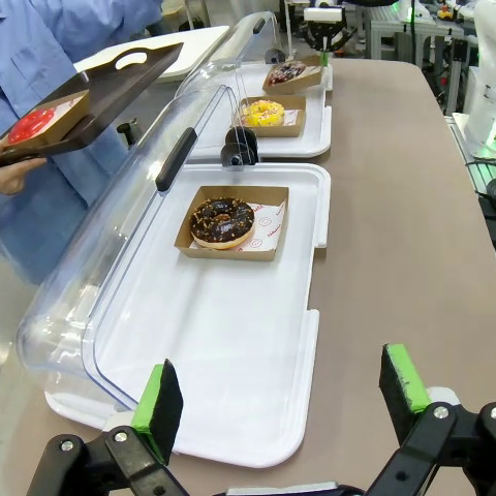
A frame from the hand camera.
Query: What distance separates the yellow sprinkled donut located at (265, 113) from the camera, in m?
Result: About 0.718m.
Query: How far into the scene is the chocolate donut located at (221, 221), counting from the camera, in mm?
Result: About 525mm.
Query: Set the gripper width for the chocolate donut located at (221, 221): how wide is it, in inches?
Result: About 3.6in.
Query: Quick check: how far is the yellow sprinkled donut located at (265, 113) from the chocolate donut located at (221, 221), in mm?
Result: About 314mm.
